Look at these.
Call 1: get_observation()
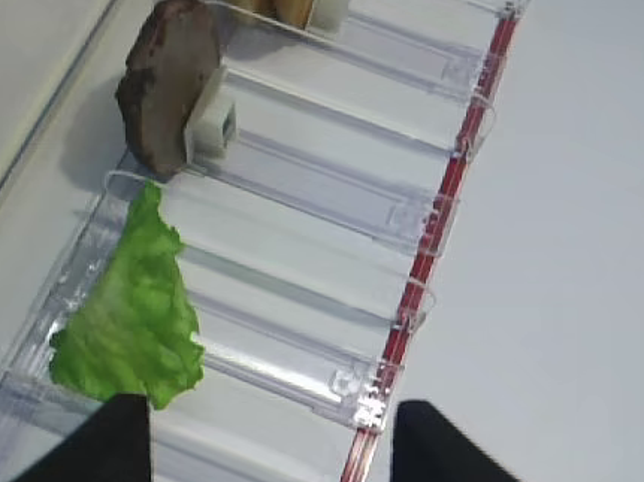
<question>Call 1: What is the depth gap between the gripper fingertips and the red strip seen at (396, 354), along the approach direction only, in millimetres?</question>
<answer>244 mm</answer>
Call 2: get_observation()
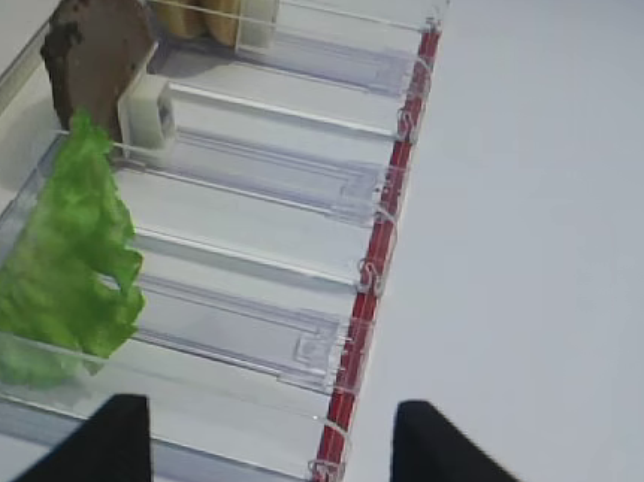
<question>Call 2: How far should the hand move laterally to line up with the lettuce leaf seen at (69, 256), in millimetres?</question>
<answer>left by 80 mm</answer>
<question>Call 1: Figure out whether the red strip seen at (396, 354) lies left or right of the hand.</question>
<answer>right</answer>
